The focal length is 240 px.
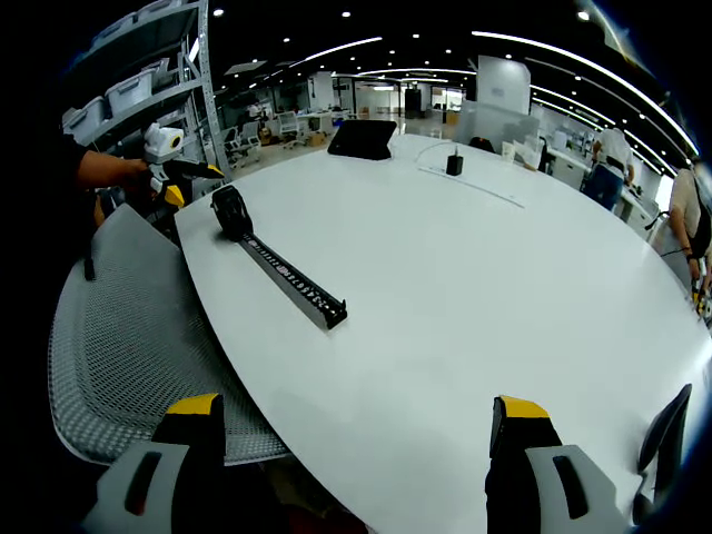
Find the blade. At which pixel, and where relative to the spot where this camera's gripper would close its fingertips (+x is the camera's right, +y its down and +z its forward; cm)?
(287,278), offset (-8.2, -6.6, 13.0)

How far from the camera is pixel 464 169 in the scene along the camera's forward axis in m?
0.58

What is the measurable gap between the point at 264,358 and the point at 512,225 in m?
0.43

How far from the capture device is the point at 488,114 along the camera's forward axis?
841 millimetres

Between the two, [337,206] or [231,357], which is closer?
[231,357]

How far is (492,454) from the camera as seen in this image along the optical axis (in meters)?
0.06

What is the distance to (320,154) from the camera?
704 millimetres

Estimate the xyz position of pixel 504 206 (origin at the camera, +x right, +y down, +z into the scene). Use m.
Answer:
(0.306, -0.159, 0.404)

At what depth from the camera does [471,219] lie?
35.3cm

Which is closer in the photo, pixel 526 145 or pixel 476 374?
pixel 476 374

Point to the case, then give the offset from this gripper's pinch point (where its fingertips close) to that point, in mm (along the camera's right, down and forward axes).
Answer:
(230, 213), offset (-205, -172, 200)

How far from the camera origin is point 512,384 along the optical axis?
0.520ft

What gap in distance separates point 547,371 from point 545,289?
0.404ft

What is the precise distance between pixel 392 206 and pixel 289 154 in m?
3.30

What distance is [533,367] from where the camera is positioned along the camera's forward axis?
16.6 cm

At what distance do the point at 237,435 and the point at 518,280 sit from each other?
1.108 feet

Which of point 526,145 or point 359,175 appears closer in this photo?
point 359,175

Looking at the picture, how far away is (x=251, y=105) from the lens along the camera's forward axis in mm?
3643

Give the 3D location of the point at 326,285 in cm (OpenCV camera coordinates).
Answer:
(-3.3, 0.3, 25.3)

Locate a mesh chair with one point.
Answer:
(122, 345)
